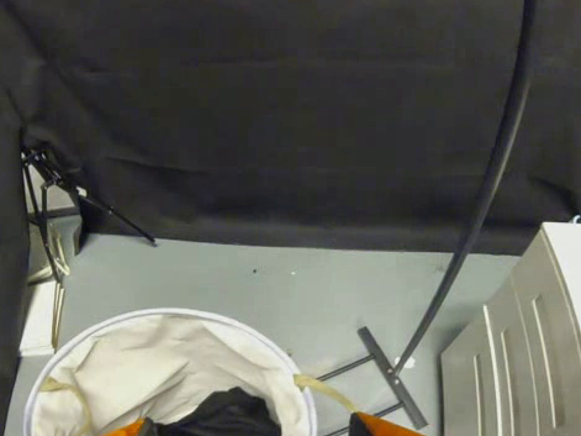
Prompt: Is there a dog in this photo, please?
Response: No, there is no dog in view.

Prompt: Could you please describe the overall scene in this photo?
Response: A round, white-lined basket with dark fabric in it sits on a grey floor, in front of a black cloth backdrop. A black curved pole rises from a flat-footed base, with a pale drawer-like unit on the right. Orange-tipped gripper fingers show at the bottom edge.

Prompt: Which is farther away in this picture, the black curved rod at (512, 125) or the spot at (352, 329)?
Response: The spot at (352, 329).

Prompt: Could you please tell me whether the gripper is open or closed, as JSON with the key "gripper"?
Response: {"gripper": "open"}

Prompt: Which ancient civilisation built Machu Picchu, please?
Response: The Inca

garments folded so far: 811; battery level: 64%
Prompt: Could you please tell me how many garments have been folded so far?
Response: 811 garments

